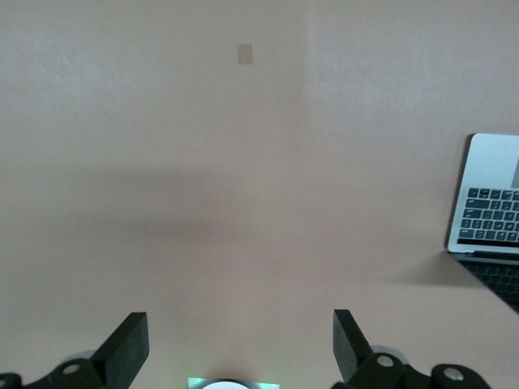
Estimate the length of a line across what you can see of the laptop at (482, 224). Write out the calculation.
Actual size ≈ 23.8 cm
Edges: (482, 134), (482, 282)
Size in pixels = 282 - 134 = 148 px
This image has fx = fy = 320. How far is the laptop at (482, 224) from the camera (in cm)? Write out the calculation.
Depth = focal length * actual size / size in pixels = 320 * 23.8 / 148 = 51.5 cm
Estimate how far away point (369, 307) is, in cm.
59.9
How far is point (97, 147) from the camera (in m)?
0.545
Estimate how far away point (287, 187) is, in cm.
54.9
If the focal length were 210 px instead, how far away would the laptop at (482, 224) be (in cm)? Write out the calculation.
Depth = focal length * actual size / size in pixels = 210 * 23.8 / 148 = 33.8 cm
